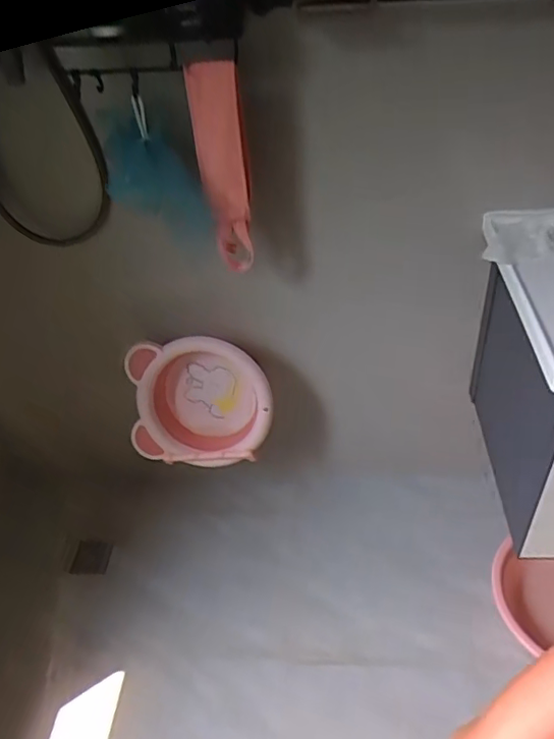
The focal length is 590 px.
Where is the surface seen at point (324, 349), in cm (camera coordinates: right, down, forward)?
(11.6, -4.9, 144.7)

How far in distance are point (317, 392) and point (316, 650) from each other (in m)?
0.615

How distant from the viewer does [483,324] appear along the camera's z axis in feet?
4.108

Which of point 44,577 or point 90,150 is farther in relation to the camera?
point 44,577

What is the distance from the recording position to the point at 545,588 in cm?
123.9

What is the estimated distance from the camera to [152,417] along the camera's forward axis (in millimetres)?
1398

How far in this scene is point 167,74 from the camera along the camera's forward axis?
94.8 cm

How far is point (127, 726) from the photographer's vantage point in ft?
4.075

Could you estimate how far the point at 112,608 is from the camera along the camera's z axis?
1.450 metres

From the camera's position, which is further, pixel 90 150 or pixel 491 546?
pixel 491 546

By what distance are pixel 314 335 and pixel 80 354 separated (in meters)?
0.568

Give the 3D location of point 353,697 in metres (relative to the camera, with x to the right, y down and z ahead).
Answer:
(0.160, 0.685, 1.235)

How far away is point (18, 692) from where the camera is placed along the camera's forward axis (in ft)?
4.237

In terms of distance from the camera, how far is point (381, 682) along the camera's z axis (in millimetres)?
1258

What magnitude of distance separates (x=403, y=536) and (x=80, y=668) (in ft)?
2.719

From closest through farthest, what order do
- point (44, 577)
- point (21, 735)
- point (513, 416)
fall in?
point (513, 416) → point (21, 735) → point (44, 577)

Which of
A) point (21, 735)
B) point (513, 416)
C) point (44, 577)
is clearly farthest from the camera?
point (44, 577)

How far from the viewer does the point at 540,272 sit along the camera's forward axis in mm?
1055

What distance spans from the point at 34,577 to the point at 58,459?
0.945 ft

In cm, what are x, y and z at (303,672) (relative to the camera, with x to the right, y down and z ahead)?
(5.9, 66.4, 129.8)

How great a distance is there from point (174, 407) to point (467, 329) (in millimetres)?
700

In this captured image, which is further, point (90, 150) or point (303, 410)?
point (303, 410)

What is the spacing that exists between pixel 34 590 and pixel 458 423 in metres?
1.130
